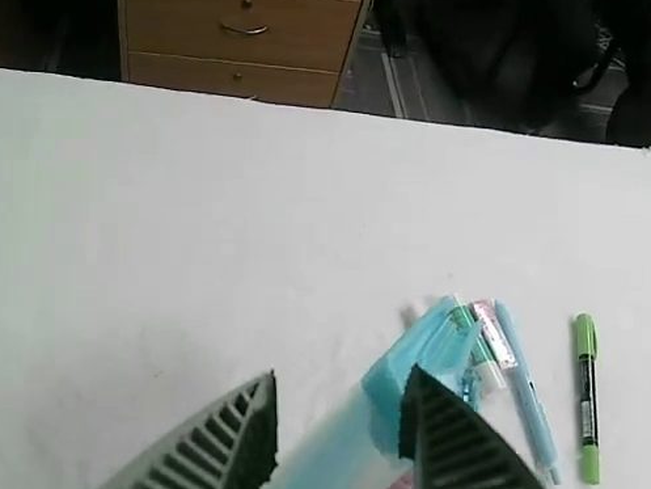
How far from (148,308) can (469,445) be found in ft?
1.107

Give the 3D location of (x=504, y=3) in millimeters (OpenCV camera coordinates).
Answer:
(590, -793, 2005)

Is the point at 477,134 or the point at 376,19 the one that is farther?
the point at 376,19

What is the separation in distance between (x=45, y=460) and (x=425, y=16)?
2.106 m

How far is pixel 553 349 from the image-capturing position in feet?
1.546

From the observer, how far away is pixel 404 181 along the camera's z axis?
0.546 metres

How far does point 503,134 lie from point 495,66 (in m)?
1.460

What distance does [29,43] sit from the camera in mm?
1505

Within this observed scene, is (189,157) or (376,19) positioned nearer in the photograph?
(189,157)

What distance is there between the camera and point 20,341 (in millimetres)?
370

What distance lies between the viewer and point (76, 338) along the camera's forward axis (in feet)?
1.247

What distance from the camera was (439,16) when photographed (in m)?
2.145

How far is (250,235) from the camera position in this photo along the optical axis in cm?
46.7

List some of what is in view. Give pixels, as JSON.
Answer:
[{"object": "pouch", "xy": [339, 454]}]

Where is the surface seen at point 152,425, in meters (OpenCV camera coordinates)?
(-0.106, 0.111, 0.358)

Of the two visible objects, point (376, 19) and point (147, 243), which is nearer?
point (147, 243)

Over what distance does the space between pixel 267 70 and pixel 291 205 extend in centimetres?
96.9

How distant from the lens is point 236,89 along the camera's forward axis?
1.410 meters
